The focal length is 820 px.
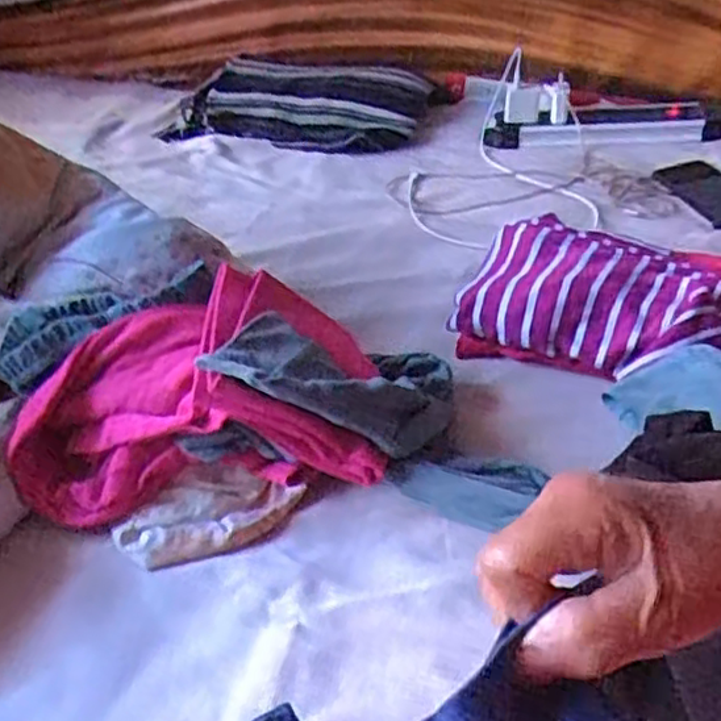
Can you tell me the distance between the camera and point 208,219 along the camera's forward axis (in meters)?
1.119

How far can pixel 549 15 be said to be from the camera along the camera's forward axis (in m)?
1.297

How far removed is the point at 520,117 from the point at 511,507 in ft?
2.510

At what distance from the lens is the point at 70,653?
22.21 inches

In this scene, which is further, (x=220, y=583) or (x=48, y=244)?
(x=48, y=244)

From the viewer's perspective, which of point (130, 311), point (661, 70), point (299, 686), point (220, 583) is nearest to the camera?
point (299, 686)

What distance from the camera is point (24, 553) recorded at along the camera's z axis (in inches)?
25.04

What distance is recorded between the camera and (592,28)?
127.8cm

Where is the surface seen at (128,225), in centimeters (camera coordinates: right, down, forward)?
(-21.4, -12.4, 76.1)

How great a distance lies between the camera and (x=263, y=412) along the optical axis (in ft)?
1.994

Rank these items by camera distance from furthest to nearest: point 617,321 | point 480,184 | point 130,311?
point 480,184
point 617,321
point 130,311

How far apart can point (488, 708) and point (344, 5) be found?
4.691ft

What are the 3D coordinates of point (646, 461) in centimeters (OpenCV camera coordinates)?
(18.4, 6.5, 52.6)

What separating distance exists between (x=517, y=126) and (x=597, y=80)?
22.6 cm

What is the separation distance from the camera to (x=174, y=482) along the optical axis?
671 millimetres

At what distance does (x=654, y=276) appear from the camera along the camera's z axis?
2.627ft

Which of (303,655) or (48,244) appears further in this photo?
(48,244)

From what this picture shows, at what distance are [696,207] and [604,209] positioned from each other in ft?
0.380

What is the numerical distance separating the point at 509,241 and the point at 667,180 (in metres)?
0.365

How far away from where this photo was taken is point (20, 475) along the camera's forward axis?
655 millimetres

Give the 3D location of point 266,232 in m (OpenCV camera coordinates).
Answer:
(-0.123, -0.168, 1.078)

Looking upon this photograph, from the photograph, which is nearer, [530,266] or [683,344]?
[683,344]

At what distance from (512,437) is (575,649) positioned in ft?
1.458
